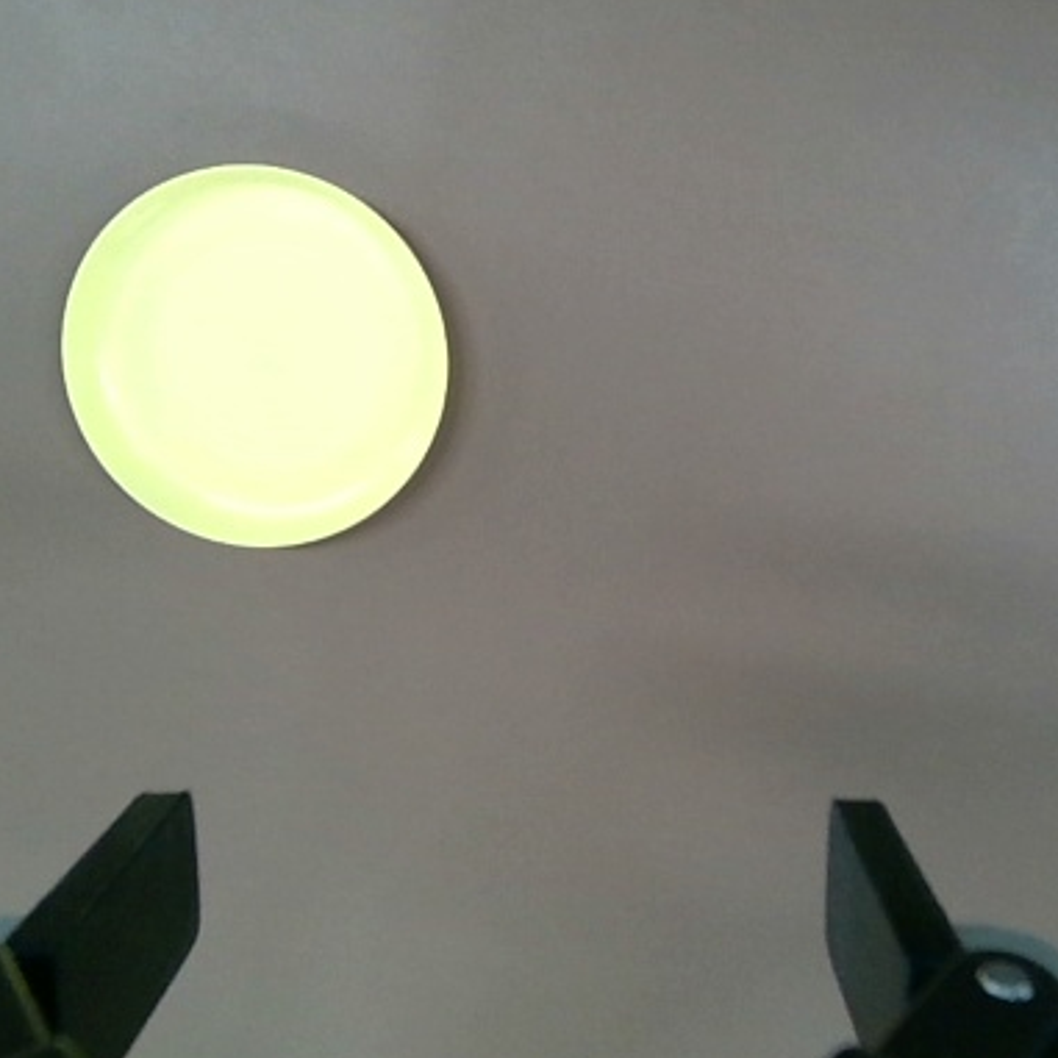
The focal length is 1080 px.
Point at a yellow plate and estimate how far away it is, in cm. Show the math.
Position in the image: (251, 317)
Edges: (62, 356), (445, 356)
Apparent size = 445 − 62 = 383 px
Actual size ≈ 18.4 cm
Distance = focal length × actual size ÷ apparent size = 1080 × 18.4 ÷ 383 = 51.9 cm
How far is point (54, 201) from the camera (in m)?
0.512
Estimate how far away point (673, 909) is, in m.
0.573
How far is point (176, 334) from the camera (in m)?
0.520
